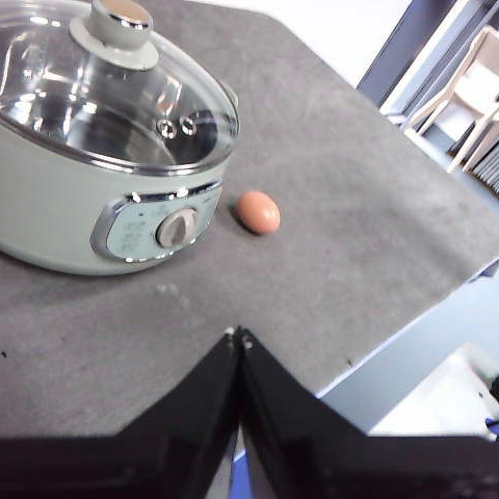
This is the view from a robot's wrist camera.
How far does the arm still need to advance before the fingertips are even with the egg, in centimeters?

41.3 cm

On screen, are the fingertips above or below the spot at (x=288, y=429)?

above

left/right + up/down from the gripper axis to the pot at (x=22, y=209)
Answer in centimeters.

15.5 cm left, 2.1 cm down

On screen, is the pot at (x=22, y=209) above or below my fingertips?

above

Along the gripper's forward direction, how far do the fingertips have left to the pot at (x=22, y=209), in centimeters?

21.5 cm

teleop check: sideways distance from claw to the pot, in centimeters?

15.5 cm left

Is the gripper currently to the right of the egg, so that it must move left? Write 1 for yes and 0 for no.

0

